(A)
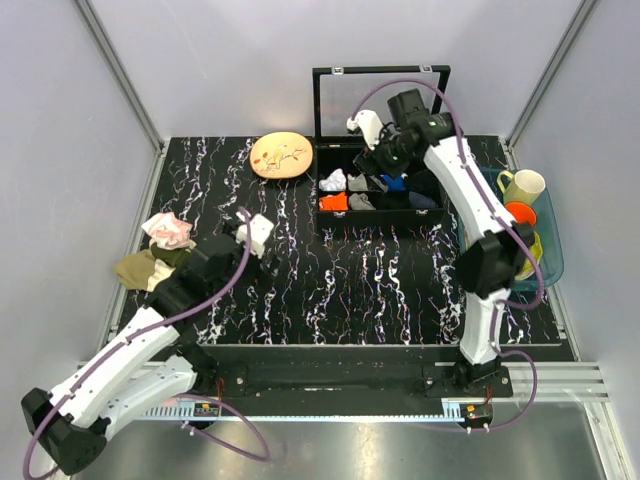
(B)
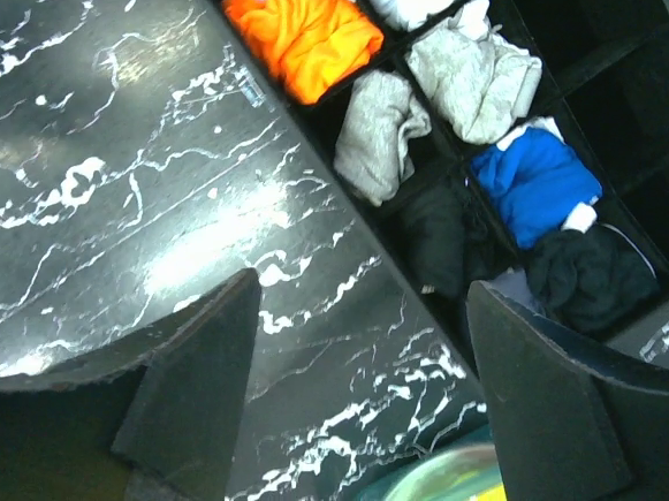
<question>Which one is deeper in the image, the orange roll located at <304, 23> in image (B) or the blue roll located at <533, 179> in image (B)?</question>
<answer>The blue roll, I'd say.</answer>
